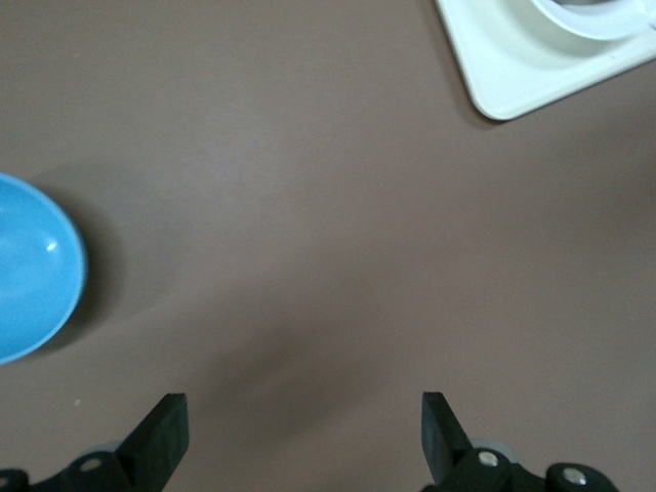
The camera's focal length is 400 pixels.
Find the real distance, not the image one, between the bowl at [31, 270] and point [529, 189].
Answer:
about 46.1 cm
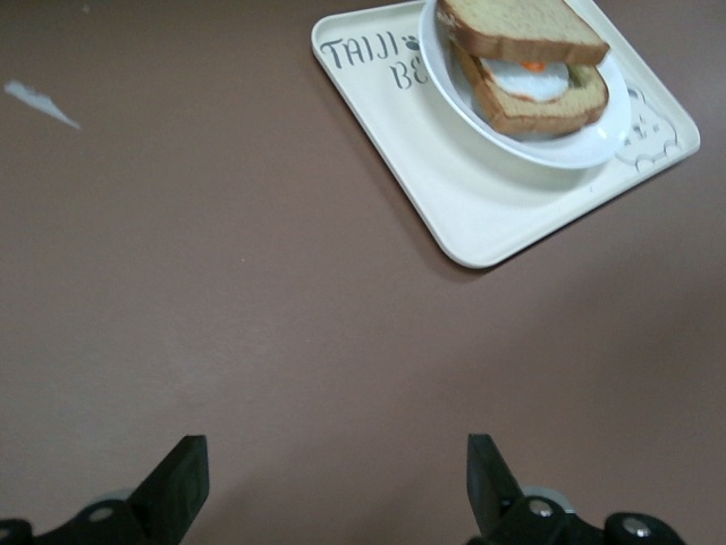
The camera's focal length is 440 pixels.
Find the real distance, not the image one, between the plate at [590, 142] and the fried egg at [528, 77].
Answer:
about 9.1 cm
